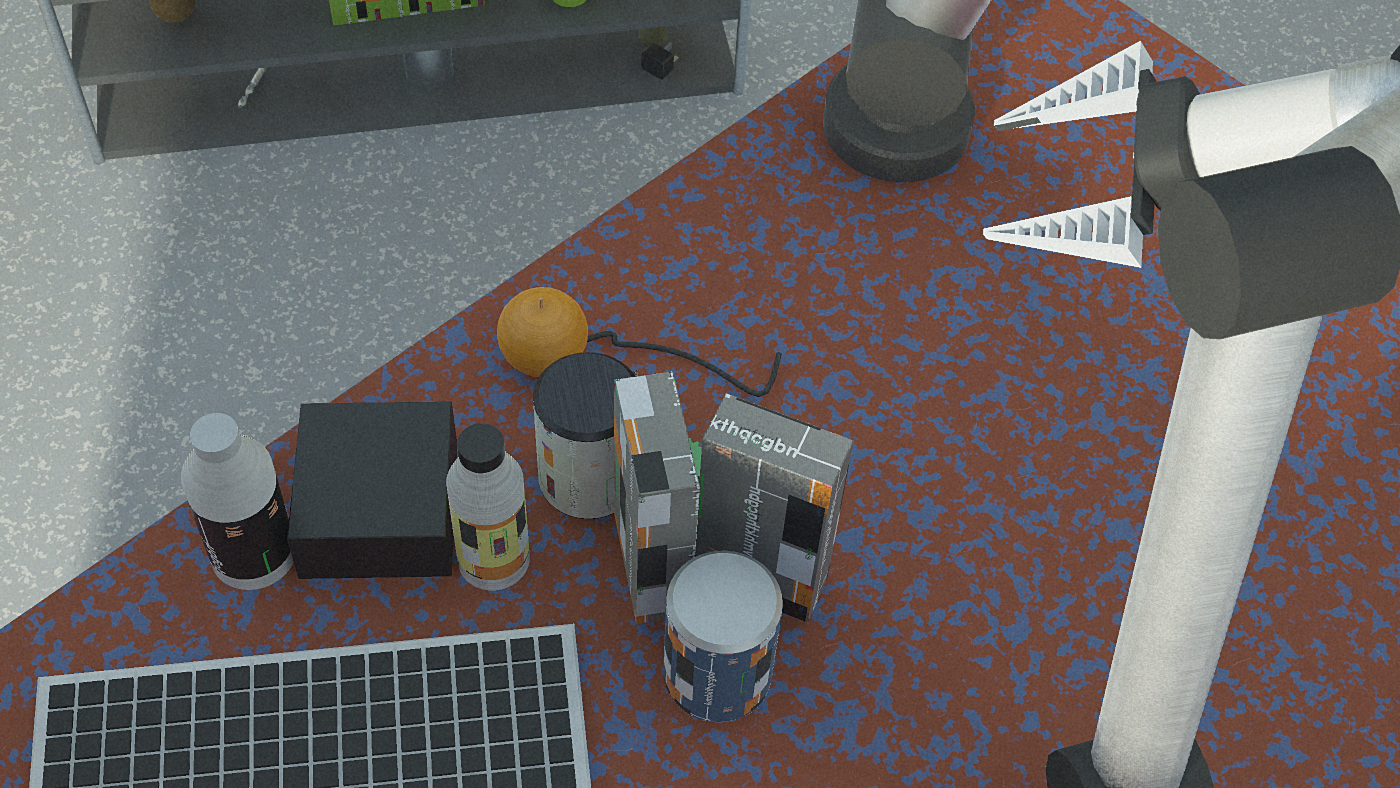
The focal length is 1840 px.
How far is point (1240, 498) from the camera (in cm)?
85.5
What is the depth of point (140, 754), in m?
1.194
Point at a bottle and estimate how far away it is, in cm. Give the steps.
Location: (488, 510)
Endpoints: (450, 511), (524, 501)
Size in the image = √((524 − 450)² + (511 − 501)²) = 75 px
True size ≈ 4.9 cm
Distance from the camera = focal length × true size ÷ size in the image = 1840 × 4.9 ÷ 75 = 120.2 cm
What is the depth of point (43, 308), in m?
2.290
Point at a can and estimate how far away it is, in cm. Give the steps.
Location: (721, 635)
Endpoints: (665, 633), (777, 639)
Size in the image = √((777 − 665)² + (639 − 633)²) = 112 px
True size ≈ 7.1 cm
Distance from the camera = focal length × true size ÷ size in the image = 1840 × 7.1 ÷ 112 = 116.6 cm
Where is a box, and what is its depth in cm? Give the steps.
Location: (773, 496)
Endpoints: (699, 482), (835, 533)
Size in the image = √((835 − 699)² + (533 − 482)²) = 145 px
True size ≈ 9.4 cm
Distance from the camera = focal length × true size ÷ size in the image = 1840 × 9.4 ÷ 145 = 119.3 cm
